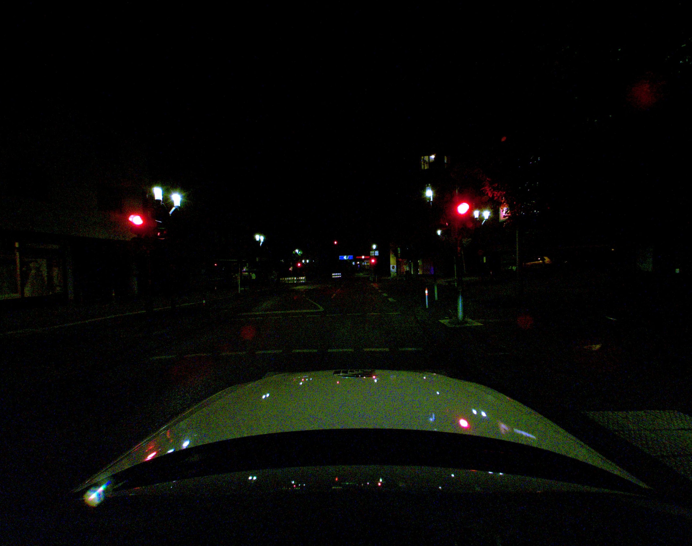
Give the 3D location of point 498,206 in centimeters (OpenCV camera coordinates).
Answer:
(325, -141, 571)

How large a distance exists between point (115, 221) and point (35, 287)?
15.2ft

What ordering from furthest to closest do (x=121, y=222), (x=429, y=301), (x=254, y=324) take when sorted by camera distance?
(x=121, y=222), (x=429, y=301), (x=254, y=324)

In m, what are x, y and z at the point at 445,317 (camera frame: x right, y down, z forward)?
(2.80, 1.36, 7.69)

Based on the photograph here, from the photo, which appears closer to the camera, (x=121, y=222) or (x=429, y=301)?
(x=429, y=301)

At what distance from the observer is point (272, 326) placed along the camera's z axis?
7.44 meters

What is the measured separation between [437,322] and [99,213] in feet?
59.4

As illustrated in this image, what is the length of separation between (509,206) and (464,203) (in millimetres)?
1315

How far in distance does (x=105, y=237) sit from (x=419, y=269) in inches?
1609

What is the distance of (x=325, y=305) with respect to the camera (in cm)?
1191

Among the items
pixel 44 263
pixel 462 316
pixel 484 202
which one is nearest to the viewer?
pixel 484 202

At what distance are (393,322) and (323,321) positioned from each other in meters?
2.12

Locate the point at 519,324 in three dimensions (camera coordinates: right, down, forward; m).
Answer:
(4.15, 1.29, 6.36)

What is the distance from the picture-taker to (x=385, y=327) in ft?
22.8

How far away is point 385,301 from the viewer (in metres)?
12.4

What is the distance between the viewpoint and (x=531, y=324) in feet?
20.8

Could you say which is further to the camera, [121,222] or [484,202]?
[121,222]

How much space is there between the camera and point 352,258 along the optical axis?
62489 millimetres

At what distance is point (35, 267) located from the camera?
1231 cm

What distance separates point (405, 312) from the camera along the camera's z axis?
30.0ft

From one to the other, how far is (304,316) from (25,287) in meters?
13.0

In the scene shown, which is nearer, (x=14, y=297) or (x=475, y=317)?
(x=475, y=317)

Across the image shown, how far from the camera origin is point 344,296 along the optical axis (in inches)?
633
